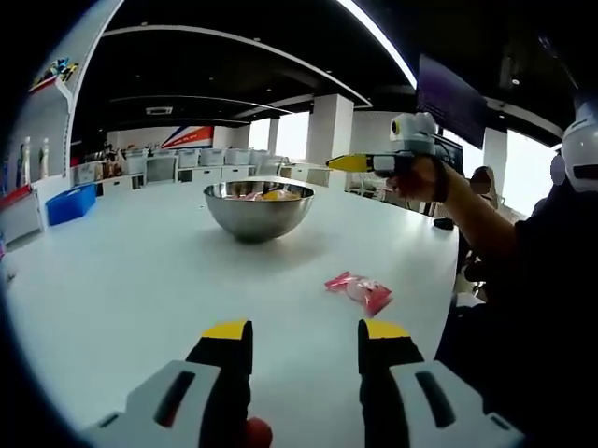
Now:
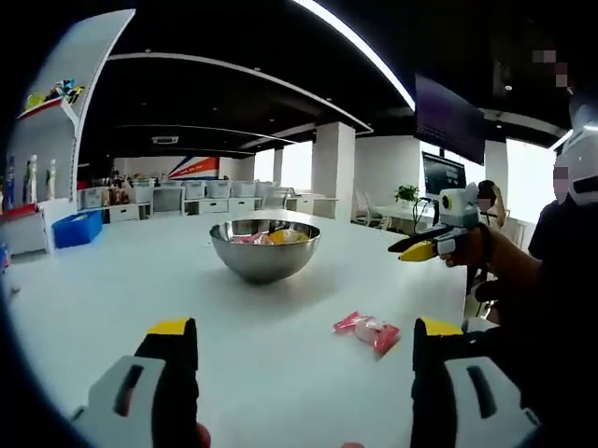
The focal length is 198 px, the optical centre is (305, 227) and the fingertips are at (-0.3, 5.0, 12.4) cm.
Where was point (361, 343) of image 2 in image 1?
[352, 301]
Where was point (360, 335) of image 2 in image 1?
[351, 294]
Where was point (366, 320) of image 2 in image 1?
[358, 279]
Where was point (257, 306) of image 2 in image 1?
[250, 264]
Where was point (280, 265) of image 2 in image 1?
[273, 222]
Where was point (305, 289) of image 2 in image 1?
[297, 250]
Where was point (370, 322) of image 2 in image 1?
[362, 281]
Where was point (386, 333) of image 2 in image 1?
[378, 293]
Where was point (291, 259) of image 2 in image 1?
[285, 216]
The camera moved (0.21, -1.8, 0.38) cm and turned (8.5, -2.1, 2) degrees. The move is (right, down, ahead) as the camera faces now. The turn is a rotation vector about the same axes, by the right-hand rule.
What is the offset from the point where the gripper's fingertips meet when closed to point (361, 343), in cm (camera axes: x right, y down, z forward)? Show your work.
In image 1: (352, 301)
Lens distortion: too large to triangulate
Depth: about 19.6 cm
Right of the camera: about 6.5 cm
Down from the camera: about 13.5 cm
From the fingertips = (right, down, depth) - fingertips = (6.5, 13.5, 19.6) - (-0.3, 5.0, 12.4) = (6.8, 8.5, 7.2) cm
Between the fingers? no
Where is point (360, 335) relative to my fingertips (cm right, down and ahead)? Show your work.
In image 1: (351, 294)
Lens distortion: too large to triangulate
Depth: about 20.1 cm
Right of the camera: about 6.4 cm
Down from the camera: about 12.7 cm
From the fingertips = (right, down, depth) - fingertips = (6.4, 12.7, 20.1) - (-0.3, 5.0, 12.4) = (6.7, 7.7, 7.7) cm
Between the fingers? no
